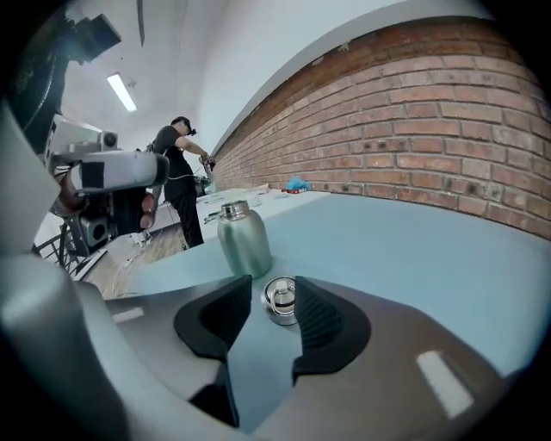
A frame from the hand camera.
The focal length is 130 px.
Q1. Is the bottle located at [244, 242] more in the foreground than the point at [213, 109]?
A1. Yep

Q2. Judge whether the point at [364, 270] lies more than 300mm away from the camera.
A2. Nope

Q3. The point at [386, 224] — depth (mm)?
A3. 264mm

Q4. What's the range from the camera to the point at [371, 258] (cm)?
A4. 18.6cm

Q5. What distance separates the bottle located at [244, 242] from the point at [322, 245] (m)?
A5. 0.155m

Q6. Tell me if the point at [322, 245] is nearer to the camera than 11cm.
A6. Nope

